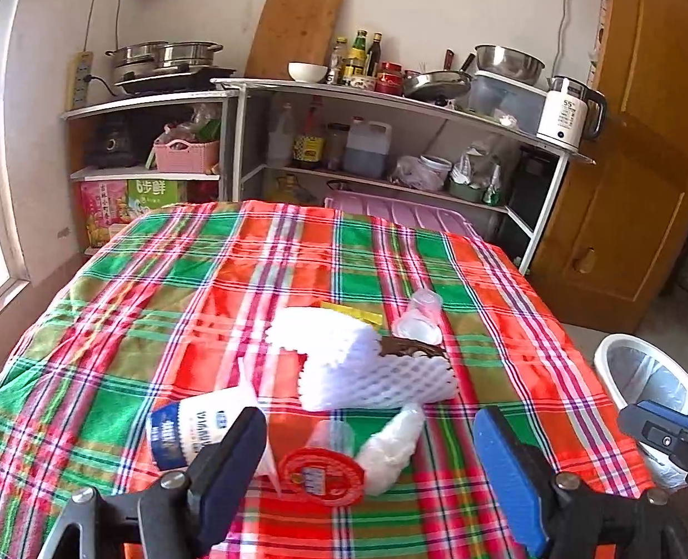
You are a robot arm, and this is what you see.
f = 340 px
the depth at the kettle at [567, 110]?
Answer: 0.778 meters
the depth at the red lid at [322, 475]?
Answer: 0.156 meters
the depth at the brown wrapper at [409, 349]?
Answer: 0.253 meters
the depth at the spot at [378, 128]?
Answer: 1.168 meters
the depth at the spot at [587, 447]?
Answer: 0.207 meters
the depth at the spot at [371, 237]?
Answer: 0.465 meters
